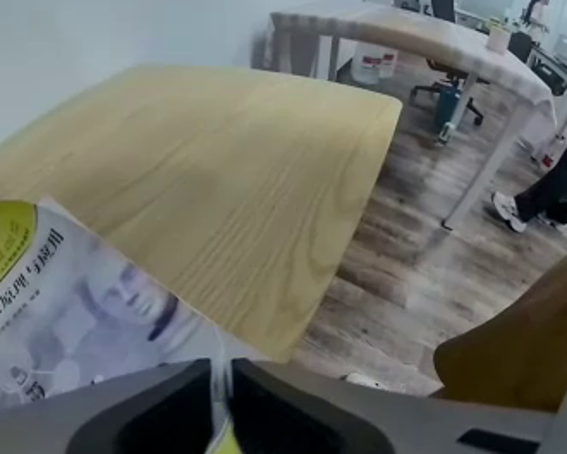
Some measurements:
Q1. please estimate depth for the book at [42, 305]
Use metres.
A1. 0.127 metres

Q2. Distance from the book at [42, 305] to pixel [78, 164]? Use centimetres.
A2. 20.9 centimetres

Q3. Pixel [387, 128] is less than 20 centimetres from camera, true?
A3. nope

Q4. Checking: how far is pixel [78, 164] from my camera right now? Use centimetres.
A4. 25.5 centimetres

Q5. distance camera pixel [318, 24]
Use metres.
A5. 0.821 metres

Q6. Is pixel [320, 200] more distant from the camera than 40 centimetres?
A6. nope

